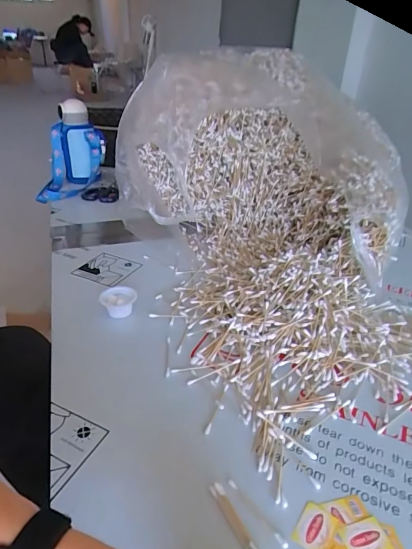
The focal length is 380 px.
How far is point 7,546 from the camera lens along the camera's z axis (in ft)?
0.667

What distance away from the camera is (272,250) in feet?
2.417

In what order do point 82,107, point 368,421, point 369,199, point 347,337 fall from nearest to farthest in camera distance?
point 368,421
point 347,337
point 369,199
point 82,107

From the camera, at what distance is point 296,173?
0.783 m

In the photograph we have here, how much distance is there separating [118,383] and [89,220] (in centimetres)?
53.6

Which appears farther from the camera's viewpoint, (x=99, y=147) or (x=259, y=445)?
(x=99, y=147)

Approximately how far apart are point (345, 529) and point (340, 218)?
1.538 ft

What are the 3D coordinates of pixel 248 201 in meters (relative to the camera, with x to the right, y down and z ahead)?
(0.090, -0.156, 0.824)

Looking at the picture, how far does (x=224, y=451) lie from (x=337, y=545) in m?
0.126

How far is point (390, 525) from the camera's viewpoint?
1.097ft

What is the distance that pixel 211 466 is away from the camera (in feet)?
1.233

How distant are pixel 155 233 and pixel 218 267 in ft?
0.655

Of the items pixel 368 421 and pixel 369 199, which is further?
pixel 369 199

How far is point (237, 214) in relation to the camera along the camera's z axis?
2.603 feet

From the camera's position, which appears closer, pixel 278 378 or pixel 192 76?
pixel 278 378

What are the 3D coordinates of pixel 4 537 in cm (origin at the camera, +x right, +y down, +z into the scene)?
(-11.0, 14.3, 20.6)

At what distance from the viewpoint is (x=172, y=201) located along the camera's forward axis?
2.617ft

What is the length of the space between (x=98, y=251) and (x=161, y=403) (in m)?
0.396

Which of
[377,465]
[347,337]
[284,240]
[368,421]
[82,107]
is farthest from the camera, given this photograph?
[82,107]

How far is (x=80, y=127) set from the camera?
1026mm

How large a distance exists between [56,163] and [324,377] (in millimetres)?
937

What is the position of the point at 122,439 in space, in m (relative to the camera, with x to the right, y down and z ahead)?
(-0.089, 0.175, 0.403)

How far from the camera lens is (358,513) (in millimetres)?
345
